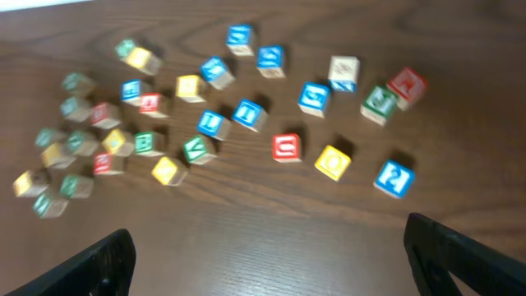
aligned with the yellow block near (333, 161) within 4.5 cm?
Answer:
No.
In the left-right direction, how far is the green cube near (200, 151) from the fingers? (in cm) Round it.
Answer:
8 cm to the left, approximately.
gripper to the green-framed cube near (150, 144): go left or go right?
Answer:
Left for the green-framed cube near (150, 144).
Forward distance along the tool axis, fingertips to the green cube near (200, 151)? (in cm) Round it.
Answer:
Still 25 cm.
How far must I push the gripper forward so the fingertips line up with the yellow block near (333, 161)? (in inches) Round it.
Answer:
Close to 8 in.
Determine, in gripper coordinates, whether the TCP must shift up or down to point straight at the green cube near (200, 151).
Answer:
In the gripper's frame, the vertical direction toward the green cube near (200, 151) is down.
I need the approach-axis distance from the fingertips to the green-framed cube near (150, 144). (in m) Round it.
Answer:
Roughly 0.28 m ahead of the tips.
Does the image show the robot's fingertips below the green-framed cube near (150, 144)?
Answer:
Yes.
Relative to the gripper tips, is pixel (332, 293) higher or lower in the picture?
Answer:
In the picture, pixel (332, 293) appears lower than the gripper tips.
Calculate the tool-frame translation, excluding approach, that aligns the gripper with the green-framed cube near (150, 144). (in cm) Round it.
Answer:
Shift 16 cm to the left and 8 cm down.
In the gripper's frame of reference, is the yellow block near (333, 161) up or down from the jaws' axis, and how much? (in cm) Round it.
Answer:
In the gripper's frame, the vertical correction needed to align with the yellow block near (333, 161) is 7 cm down.
